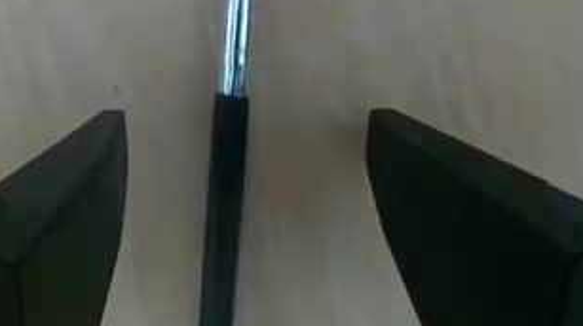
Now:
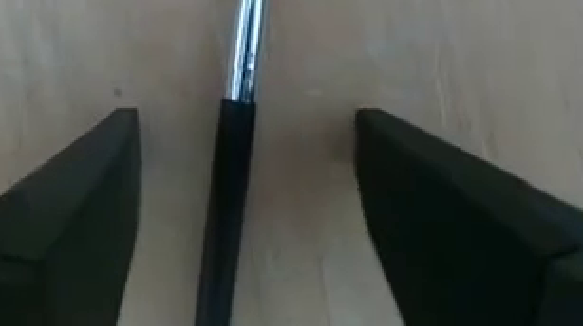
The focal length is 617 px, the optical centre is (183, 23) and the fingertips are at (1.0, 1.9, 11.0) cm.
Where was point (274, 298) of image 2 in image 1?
[279, 292]
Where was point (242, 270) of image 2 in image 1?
[242, 266]
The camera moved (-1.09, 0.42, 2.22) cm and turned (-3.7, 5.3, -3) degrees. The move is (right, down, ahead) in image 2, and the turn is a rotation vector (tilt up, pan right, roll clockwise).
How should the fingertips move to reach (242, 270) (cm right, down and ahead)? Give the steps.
In image 1: (242, 266)
Lens distortion: small
Without the rotation = (242, 266) rotated by (3.7, -5.3, 3) degrees = (173, 221)
Disparity in x = 173 - 242 = -69 px
Pixels from centre = 173 - 183 = -10 px
Depth = (focal length · move right - pixels from centre · move ahead) / disparity = (617 · (-1.09) - (-10) · 2.22) / (-69) = (-672.53 - (-22.2)) / (-69) = -650.33 / (-69) = 9.4 cm
Right of the camera = (x - centre x) · depth / focal length = (242 - 183) · 9.4 / 617 = 0.9 cm
Down from the camera = (y - centre y) · depth / focal length = (270 - 23) · 9.4 / 617 = 3.8 cm
Offset = (right, down, depth) - fingertips = (0.9, 3.8, 9.4) - (1.0, 1.9, 11.0) = (-0.1, 1.9, -1.6) cm
Between the fingers? maybe
